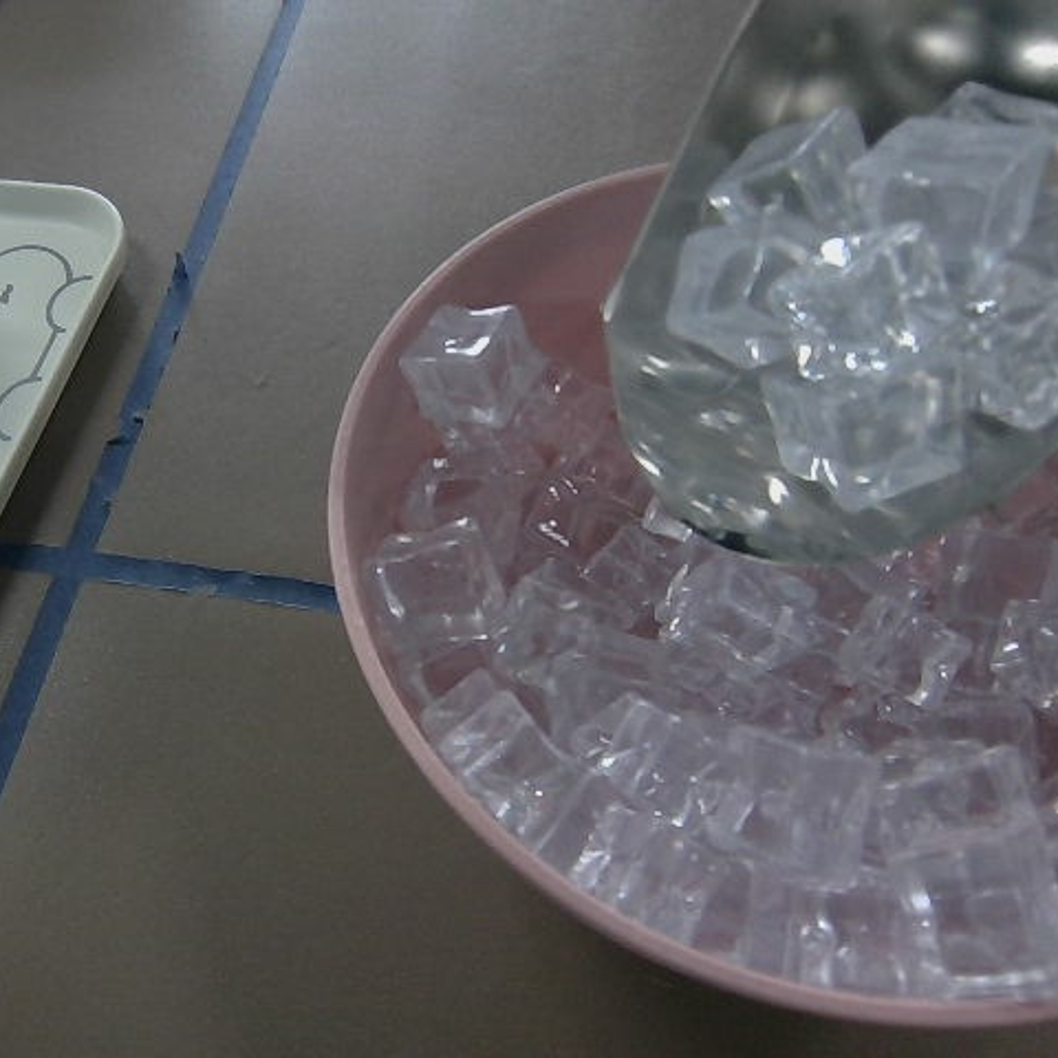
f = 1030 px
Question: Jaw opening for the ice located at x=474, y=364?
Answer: 0.031 m

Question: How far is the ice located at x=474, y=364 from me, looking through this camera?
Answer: 0.245 m

